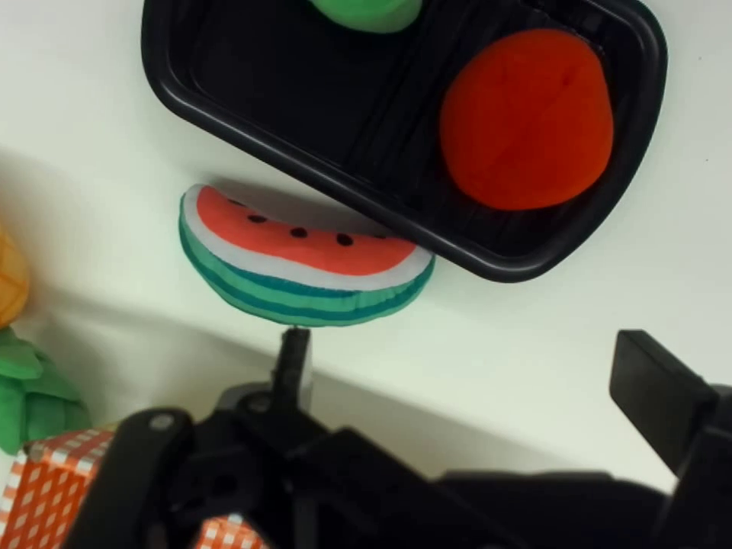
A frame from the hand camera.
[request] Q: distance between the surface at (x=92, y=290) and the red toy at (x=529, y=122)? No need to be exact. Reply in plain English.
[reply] The distance of the surface at (x=92, y=290) from the red toy at (x=529, y=122) is about 10 inches.
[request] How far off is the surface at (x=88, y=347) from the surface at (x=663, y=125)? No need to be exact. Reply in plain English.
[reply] Going straight from the surface at (x=663, y=125) to the surface at (x=88, y=347) covers 13 inches.
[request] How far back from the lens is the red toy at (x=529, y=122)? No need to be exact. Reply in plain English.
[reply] In this image, the depth of the red toy at (x=529, y=122) is roughly 9 inches.
